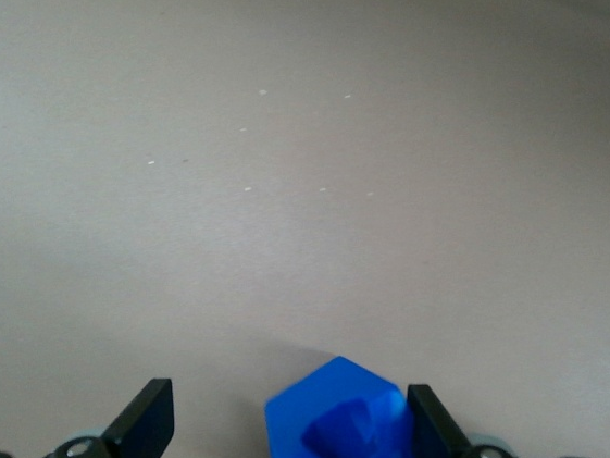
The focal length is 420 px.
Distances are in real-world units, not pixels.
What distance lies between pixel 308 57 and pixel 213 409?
0.212 metres

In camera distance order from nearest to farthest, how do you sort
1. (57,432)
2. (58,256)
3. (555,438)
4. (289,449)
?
(289,449) → (555,438) → (57,432) → (58,256)

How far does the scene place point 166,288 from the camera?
0.235 metres

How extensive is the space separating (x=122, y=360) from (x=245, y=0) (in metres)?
0.232

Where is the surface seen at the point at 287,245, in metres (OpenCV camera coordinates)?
(-0.010, 0.009, 0.236)

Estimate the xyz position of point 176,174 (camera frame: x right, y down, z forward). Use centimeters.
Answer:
(-7.5, -3.2, 25.1)

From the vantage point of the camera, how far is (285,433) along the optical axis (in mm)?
148

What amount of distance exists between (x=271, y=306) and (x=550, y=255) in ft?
0.510

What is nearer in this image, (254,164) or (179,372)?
(179,372)

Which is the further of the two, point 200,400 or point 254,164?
point 254,164

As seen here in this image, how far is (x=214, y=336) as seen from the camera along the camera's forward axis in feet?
0.745

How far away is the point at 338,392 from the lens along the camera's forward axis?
0.515 feet

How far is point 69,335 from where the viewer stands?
23.4 centimetres

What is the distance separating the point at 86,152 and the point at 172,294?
0.341ft

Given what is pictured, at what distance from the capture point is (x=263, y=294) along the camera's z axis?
23.0cm

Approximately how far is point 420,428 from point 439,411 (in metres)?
0.011

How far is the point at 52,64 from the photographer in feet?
0.905

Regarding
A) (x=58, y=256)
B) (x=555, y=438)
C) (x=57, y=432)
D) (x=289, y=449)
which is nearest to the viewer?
(x=289, y=449)

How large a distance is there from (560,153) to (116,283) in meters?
0.264

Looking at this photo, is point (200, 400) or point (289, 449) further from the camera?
point (200, 400)

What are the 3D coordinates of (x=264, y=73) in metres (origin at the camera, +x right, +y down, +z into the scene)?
(-0.025, -0.096, 0.262)

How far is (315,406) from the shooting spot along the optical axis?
0.153 metres

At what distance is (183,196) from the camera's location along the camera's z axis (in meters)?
0.247
